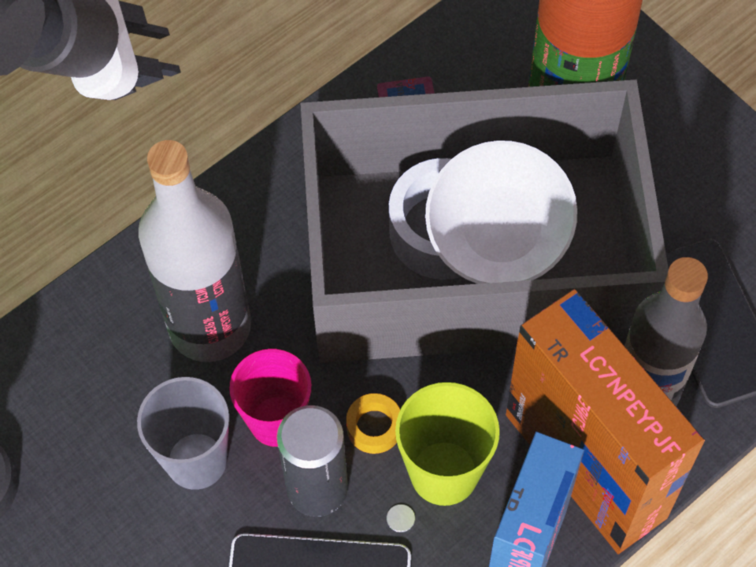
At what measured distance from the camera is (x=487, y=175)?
57.92 inches

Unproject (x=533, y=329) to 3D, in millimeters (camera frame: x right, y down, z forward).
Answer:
(121, 36, 1277)

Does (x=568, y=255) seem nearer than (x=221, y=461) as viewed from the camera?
No

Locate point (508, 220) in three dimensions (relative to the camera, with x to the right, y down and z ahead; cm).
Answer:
(11.7, -5.7, 147.0)

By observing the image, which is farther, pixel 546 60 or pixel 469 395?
pixel 546 60

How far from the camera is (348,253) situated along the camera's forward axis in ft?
4.998

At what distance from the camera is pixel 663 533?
6.678ft

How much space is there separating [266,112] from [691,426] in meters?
1.188

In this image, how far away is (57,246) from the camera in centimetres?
221.9

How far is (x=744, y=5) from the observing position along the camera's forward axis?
2376 mm

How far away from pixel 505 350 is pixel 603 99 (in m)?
0.242

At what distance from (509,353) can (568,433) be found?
16.9cm

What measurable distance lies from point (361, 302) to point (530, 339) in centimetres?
16.5

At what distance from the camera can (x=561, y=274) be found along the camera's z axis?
1.511 metres

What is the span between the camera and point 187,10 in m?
2.384

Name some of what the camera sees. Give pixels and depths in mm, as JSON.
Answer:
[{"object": "cup", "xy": [268, 390], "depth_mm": 1450}, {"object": "bowl", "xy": [501, 213], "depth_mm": 1472}]

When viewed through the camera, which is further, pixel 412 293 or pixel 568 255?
pixel 568 255

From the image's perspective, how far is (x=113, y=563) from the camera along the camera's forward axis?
140.1 cm
